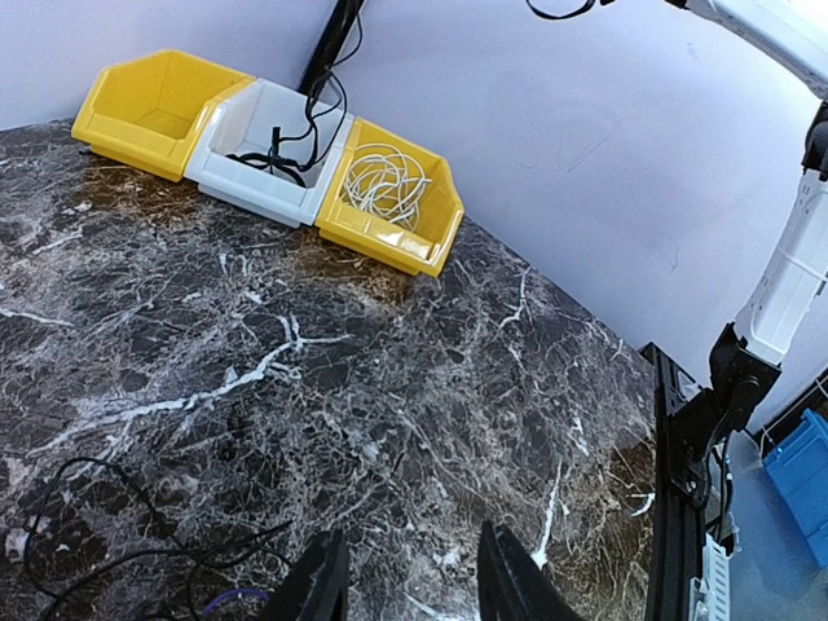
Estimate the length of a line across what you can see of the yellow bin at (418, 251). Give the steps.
Actual size ≈ 11.8 cm
Opposite edges: (336, 175), (458, 227)
Apparent size = sqrt((458 - 336)^2 + (227 - 175)^2) = 133 px
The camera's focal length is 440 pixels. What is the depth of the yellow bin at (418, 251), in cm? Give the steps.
Distance from the camera = focal length * actual size / apparent size = 440 * 11.8 / 133 = 39.0 cm
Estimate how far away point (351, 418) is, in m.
0.27
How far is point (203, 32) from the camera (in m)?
0.46
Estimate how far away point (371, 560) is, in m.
0.21
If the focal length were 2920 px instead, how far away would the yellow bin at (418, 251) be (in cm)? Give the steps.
Distance from the camera = focal length * actual size / apparent size = 2920 * 11.8 / 133 = 259.1 cm
